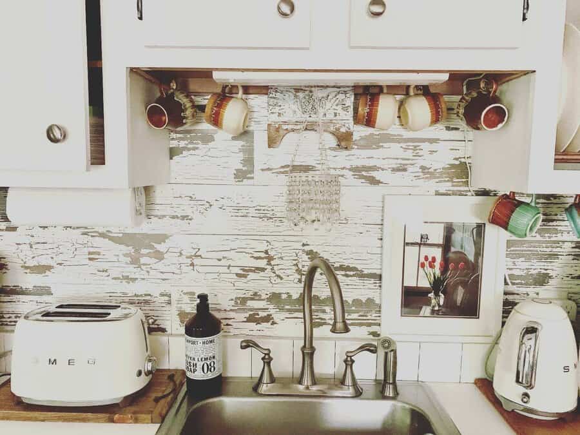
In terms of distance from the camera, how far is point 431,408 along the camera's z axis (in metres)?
1.19

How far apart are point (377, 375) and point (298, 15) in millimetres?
1004

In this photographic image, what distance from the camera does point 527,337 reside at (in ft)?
3.56

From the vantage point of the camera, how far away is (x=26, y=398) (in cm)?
114

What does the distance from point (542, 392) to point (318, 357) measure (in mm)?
584

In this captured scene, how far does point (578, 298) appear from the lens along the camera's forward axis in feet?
4.29

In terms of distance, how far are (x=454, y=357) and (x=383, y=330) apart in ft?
0.73

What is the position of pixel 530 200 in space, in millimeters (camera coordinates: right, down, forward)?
(688, -50, 1291)

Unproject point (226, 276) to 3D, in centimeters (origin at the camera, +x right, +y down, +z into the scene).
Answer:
(-19, 18, 134)

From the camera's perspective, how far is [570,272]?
1.30 m

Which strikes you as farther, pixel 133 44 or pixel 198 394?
pixel 198 394

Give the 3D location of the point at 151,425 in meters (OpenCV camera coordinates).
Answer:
(-0.34, 0.51, 1.09)

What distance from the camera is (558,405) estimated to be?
3.57 feet

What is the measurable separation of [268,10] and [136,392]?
981mm

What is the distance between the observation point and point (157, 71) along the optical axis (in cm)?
112

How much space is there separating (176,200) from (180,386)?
20.8 inches

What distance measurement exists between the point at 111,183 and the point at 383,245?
0.75 m

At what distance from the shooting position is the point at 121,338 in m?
1.14

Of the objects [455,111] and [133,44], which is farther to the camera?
[455,111]

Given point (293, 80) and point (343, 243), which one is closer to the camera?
point (293, 80)

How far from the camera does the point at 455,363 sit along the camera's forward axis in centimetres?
133
